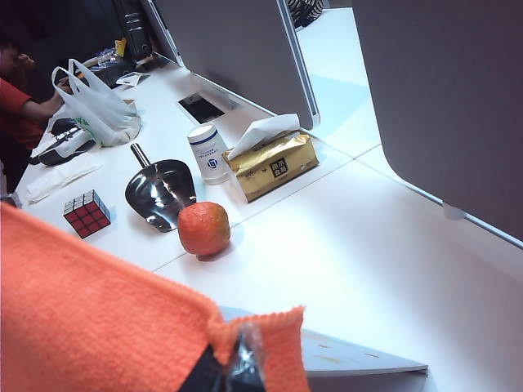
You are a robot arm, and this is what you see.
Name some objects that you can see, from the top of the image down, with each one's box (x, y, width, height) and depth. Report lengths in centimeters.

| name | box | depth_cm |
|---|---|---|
| gray desk divider | [353, 0, 170, 240] | 31.5 |
| gray desk divider | [154, 0, 166, 130] | 74.8 |
| white plastic bag | [51, 59, 90, 87] | 111.3 |
| white paper cup | [187, 122, 41, 63] | 65.7 |
| gold tissue pack | [223, 131, 96, 72] | 57.4 |
| metal scoop | [125, 144, 71, 88] | 67.1 |
| rubik's cube | [64, 189, 46, 49] | 67.6 |
| orange fruit | [178, 202, 52, 54] | 47.4 |

